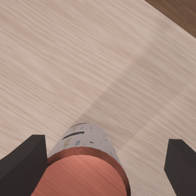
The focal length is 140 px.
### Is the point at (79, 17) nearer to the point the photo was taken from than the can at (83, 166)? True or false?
False.

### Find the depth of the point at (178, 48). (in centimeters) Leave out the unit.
21.6

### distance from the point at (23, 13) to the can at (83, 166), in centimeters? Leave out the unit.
21.7

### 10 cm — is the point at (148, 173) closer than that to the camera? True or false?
False.

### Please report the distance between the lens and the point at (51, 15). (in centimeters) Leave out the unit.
20.6

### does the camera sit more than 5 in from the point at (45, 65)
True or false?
True.

